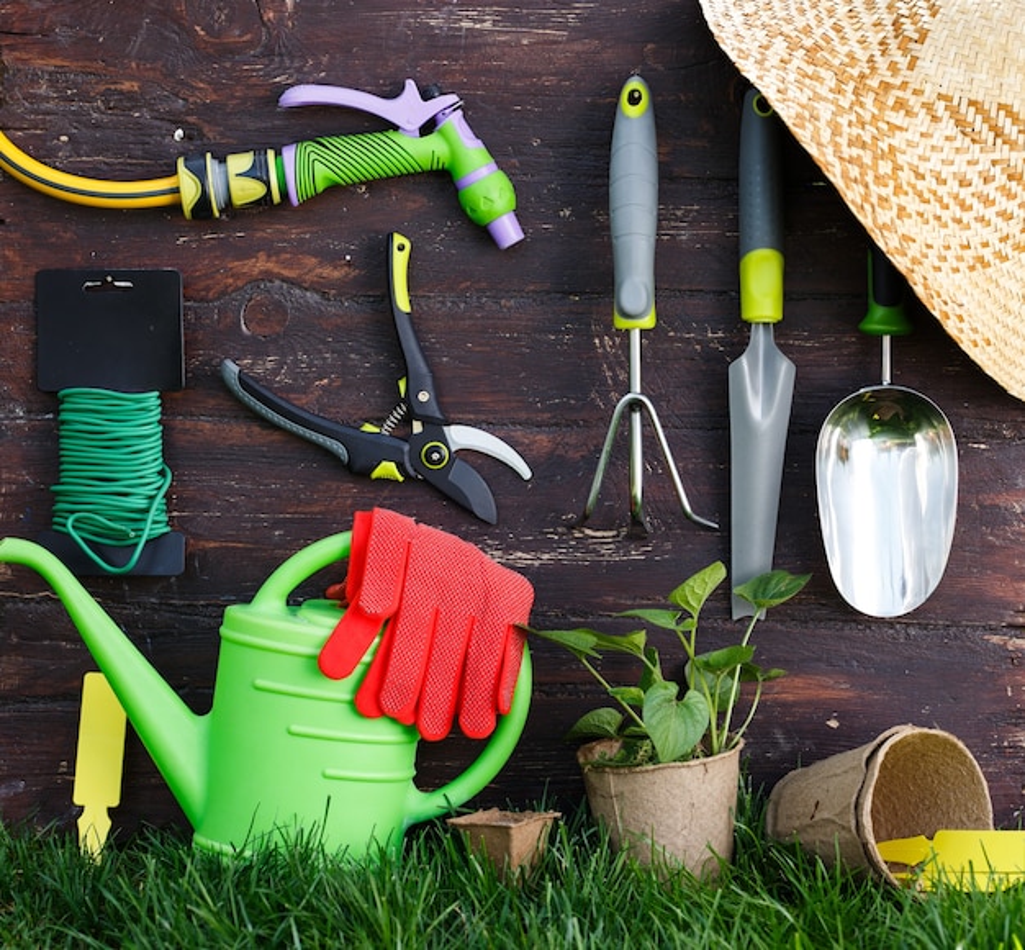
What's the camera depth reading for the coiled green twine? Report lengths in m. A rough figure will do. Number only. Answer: 1.2
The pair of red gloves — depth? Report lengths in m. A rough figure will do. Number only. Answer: 1.1
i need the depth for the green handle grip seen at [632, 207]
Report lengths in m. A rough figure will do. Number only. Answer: 1.2
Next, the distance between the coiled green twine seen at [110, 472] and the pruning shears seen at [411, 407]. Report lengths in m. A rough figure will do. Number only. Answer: 0.2
